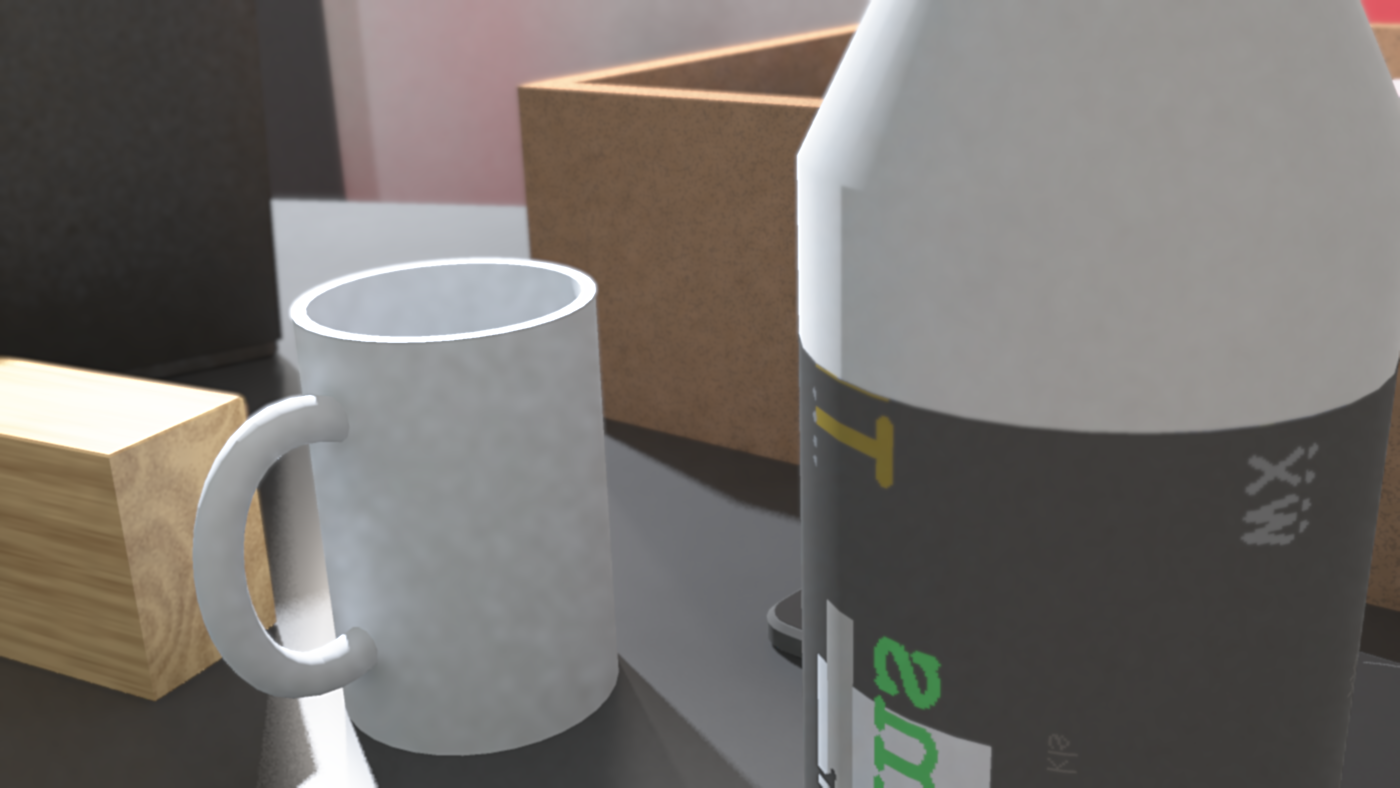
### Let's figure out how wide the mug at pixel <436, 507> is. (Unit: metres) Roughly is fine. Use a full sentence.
In reality, the mug at pixel <436, 507> is 0.09 metres wide.

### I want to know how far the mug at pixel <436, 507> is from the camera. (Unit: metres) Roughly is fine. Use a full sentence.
The mug at pixel <436, 507> sits 0.30 metres from the camera.

